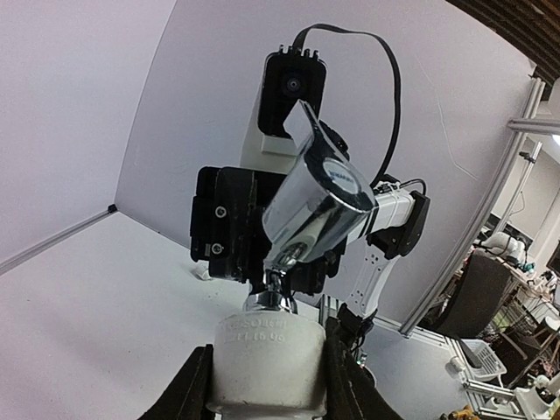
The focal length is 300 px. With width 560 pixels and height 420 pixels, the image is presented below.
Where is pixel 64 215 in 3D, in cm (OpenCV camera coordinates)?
(-57.0, 2.9, 67.8)

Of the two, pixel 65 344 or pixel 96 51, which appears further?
pixel 96 51

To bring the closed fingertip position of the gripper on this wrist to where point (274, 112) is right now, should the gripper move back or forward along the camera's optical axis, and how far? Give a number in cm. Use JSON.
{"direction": "forward", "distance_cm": 7.6}

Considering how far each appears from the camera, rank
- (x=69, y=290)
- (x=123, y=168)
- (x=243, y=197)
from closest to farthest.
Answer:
(x=243, y=197) < (x=69, y=290) < (x=123, y=168)

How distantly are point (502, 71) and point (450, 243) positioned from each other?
1.719 ft

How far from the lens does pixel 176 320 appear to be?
0.60m

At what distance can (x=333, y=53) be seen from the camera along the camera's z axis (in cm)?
68.2

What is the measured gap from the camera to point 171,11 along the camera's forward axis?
0.71 meters

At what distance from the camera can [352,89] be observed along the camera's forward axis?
70.0 cm

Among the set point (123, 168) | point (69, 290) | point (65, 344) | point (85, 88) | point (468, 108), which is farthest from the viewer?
point (123, 168)

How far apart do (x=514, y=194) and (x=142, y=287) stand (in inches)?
141.84

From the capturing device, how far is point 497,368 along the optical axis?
1.02m

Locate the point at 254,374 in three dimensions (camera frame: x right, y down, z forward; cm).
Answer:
(-0.5, 4.7, 7.4)

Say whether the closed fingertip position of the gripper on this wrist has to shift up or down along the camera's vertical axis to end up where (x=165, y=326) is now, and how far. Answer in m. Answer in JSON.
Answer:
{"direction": "down", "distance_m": 0.205}

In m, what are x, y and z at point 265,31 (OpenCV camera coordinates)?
(-0.019, -0.454, 0.693)

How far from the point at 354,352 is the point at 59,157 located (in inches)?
34.19

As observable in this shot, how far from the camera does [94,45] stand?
1.711 ft

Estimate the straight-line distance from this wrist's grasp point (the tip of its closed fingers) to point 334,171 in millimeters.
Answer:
66

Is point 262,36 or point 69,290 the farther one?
point 262,36

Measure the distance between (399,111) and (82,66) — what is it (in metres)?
0.77

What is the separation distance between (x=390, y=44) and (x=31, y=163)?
89.8 cm

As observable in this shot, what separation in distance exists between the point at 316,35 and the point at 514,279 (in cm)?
279.1

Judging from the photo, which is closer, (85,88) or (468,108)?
(85,88)

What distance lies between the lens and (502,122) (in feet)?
2.09

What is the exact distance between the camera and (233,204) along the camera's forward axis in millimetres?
159

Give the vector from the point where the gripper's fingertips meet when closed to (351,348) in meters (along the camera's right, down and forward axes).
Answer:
(0.198, 0.312, 0.586)

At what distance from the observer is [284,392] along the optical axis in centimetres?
7.0
